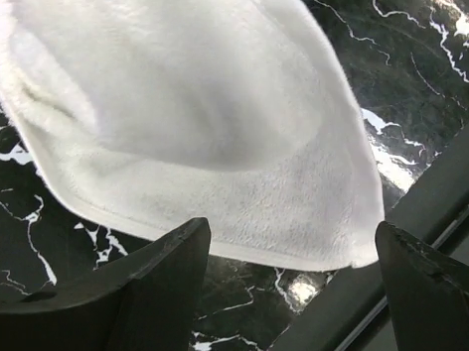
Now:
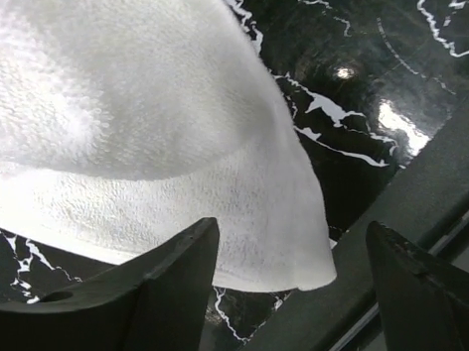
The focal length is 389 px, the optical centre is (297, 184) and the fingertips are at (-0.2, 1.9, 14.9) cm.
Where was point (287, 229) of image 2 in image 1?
[347, 214]
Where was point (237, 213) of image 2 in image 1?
[300, 204]
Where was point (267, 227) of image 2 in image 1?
[326, 215]
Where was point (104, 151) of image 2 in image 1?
[198, 143]
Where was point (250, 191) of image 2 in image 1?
[311, 186]
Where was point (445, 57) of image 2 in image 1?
[460, 82]
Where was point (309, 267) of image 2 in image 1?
[365, 245]
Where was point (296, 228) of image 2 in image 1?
[355, 213]
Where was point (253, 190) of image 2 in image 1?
[314, 185]
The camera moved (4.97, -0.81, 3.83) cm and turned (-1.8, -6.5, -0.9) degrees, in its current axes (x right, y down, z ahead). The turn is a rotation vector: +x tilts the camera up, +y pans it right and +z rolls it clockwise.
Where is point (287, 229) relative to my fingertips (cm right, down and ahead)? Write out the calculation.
Match in image 1: (347, 214)
Lens distortion: small
Corrected for the turn = (347, 214) rotated by (1.8, 6.5, 0.9) degrees = (392, 203)
Parallax in x = 392 − 287 = 105 px
Pixels from centre = 392 − 297 = 95 px
Depth = (focal length × move right − pixels from centre × move ahead) / parallax = (389 × 4.97 − 95 × 3.83) / 105 = (1933.33 − 363.85) / 105 = 1569.48 / 105 = 14.9 cm
Right of the camera = (x − centre x) × depth / focal length = (287 − 297) × 14.9 / 389 = -0.4 cm
Down from the camera = (y − centre y) × depth / focal length = (229 − 184) × 14.9 / 389 = 1.7 cm
Offset = (right, down, depth) − fingertips = (-0.4, 1.7, 14.9) − (-0.2, 1.9, 14.9) = (-0.2, -0.2, 0.0) cm
Would closing now pinch that exact spot? yes
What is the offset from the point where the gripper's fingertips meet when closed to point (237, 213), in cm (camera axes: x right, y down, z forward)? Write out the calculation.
Match in image 1: (300, 204)
Lens distortion: small
Corrected for the turn = (300, 204) rotated by (1.8, 6.5, 0.9) degrees = (344, 192)
Parallax in x = 344 − 237 = 107 px
Pixels from centre = 344 − 297 = 47 px
Depth = (focal length × move right − pixels from centre × move ahead) / parallax = (389 × 4.97 − 47 × 3.83) / 107 = (1933.33 − 180.01) / 107 = 1753.32 / 107 = 16.4 cm
Right of the camera = (x − centre x) × depth / focal length = (237 − 297) × 16.4 / 389 = -2.5 cm
Down from the camera = (y − centre y) × depth / focal length = (213 − 184) × 16.4 / 389 = 1.2 cm
Offset = (right, down, depth) − fingertips = (-2.5, 1.2, 16.4) − (-0.2, 1.9, 14.9) = (-2.3, -0.7, 1.5) cm
Would closing now pinch that exact spot? maybe
